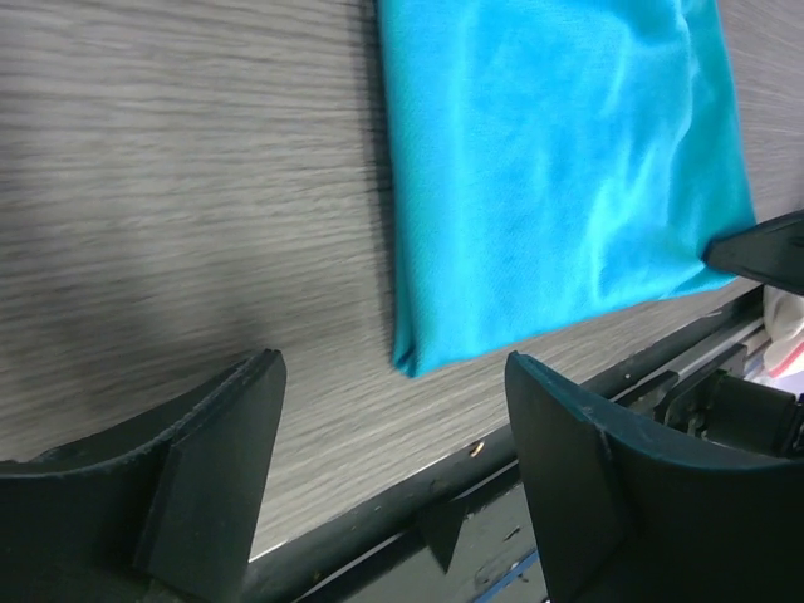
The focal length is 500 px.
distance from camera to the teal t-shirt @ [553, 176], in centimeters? about 19.9 centimetres
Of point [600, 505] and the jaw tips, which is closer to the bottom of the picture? point [600, 505]
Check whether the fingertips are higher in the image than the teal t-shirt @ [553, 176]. no
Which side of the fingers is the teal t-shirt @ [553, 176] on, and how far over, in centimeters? 6.5 centimetres right
